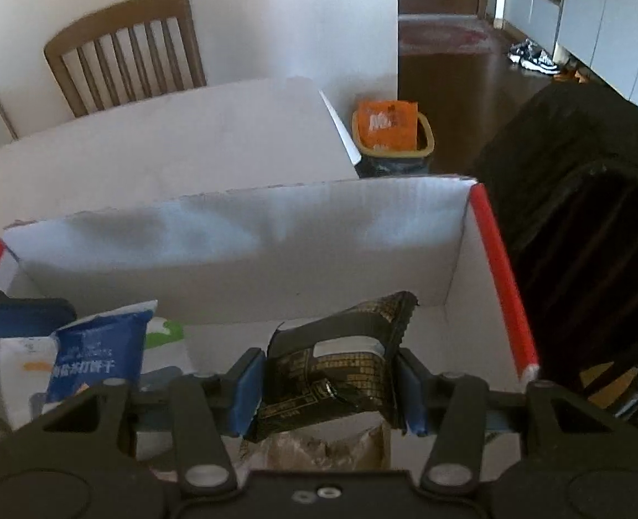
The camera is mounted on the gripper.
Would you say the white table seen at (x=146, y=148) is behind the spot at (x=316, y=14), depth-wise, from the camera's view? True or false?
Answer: False.
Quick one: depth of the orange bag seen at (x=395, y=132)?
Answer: 110.9 centimetres, roughly.
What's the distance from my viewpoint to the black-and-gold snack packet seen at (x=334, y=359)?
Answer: Estimated at 13.6 centimetres.
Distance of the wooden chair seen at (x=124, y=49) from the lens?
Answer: Depth: 96.5 centimetres.
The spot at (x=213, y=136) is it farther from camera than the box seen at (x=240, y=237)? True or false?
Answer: True.
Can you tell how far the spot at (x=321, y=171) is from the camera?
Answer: Estimated at 36.2 centimetres.
